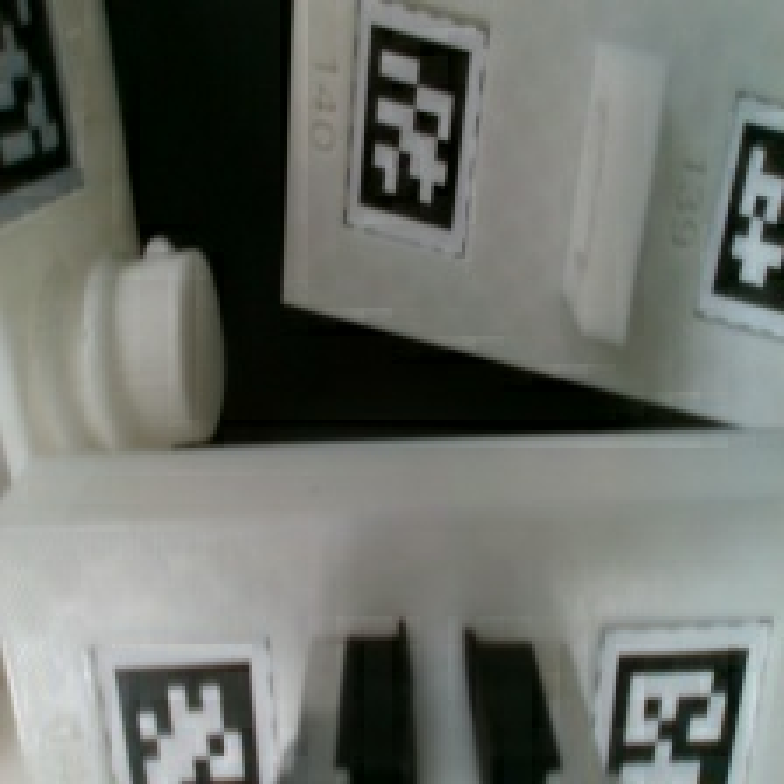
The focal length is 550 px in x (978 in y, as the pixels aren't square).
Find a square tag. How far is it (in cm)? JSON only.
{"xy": [418, 75], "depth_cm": 11.0}
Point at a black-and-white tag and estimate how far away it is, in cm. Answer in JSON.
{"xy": [743, 264], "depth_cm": 11.4}
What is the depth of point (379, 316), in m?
0.12
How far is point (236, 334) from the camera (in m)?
0.14
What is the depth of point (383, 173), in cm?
11.4
